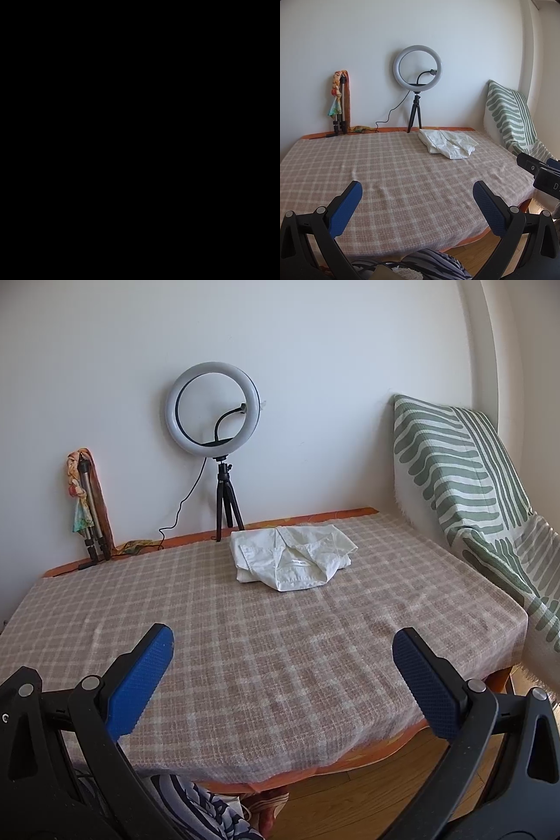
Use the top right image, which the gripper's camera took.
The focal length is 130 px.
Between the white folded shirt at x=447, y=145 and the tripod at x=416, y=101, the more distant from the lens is the tripod.
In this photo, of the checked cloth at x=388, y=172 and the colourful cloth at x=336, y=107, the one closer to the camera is the checked cloth.
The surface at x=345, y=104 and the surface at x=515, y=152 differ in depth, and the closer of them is the surface at x=345, y=104.
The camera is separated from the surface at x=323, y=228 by five centimetres.
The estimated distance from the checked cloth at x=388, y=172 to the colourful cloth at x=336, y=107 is forty-three centimetres.
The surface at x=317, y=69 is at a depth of forty-six centimetres.
